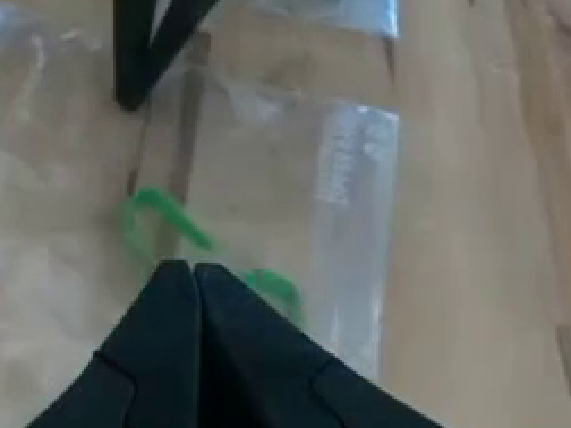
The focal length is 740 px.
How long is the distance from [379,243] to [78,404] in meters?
0.187

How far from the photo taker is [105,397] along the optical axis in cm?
6.5

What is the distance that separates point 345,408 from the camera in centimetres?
6.7

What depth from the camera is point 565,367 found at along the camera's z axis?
237 mm

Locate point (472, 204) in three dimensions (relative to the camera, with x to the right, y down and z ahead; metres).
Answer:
(0.060, -0.003, 0.263)

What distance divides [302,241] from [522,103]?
11.5cm

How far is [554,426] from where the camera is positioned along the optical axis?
0.226 metres

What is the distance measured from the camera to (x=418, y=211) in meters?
0.255

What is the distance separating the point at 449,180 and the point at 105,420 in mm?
219

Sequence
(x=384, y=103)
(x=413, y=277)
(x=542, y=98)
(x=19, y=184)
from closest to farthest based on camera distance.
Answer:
(x=19, y=184) → (x=413, y=277) → (x=384, y=103) → (x=542, y=98)

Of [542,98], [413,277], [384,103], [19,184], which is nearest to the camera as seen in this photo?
[19,184]

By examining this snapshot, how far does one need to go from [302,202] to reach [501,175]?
0.245 feet

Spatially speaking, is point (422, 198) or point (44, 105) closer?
point (44, 105)

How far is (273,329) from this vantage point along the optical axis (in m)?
0.085

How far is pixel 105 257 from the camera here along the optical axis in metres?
0.214

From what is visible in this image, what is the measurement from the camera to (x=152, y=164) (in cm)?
23.7

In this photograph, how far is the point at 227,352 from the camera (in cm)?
7.9

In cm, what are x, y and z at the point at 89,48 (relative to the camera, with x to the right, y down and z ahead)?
(-7.1, -6.0, 25.7)

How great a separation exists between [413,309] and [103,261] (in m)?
0.094

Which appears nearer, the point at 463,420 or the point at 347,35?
the point at 463,420

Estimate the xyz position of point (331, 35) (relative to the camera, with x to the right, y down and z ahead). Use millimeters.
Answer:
(17, -70, 293)

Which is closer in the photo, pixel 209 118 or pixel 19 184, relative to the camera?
pixel 19 184

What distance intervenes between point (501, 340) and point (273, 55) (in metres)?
0.125
